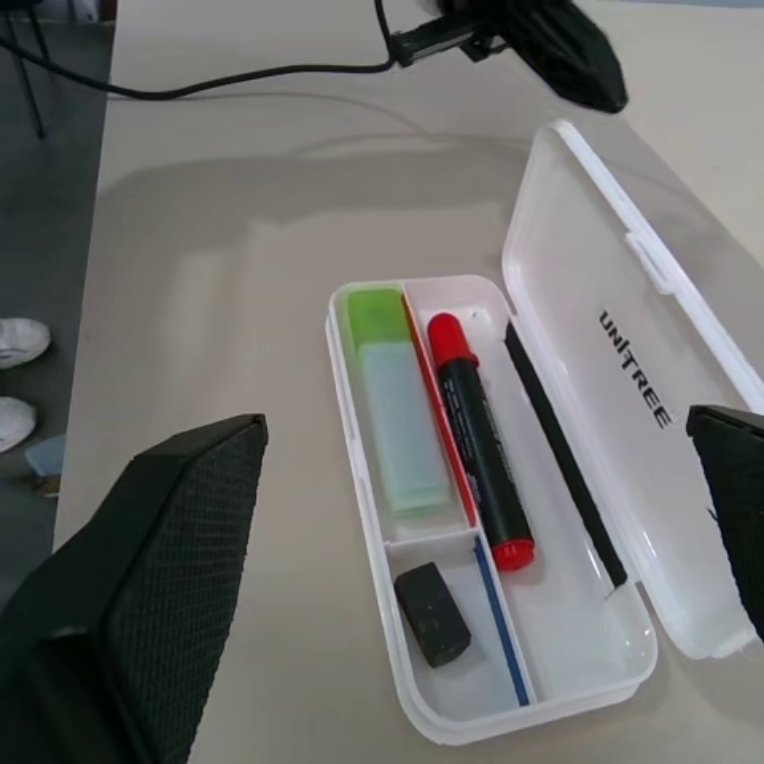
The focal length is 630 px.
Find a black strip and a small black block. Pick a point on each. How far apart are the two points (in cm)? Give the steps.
Black strip: at (562, 456), depth: about 26.6 cm
Small black block: at (430, 611), depth: about 21.4 cm
Offset in the image plane: about 7.3 cm
Depth offset = 26.6 - 21.4 = 5.2 cm
Straight-line distance = sqrt(offset in the image plane^2 + depth offset^2) = sqrt(7.3^2 + 5.2^2) = 9.0 cm
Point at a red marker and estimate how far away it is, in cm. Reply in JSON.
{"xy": [476, 443], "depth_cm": 25.6}
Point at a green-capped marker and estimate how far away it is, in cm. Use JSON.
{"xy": [395, 398], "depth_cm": 27.4}
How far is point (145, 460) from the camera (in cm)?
7.5
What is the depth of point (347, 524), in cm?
24.6
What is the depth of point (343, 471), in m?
0.26
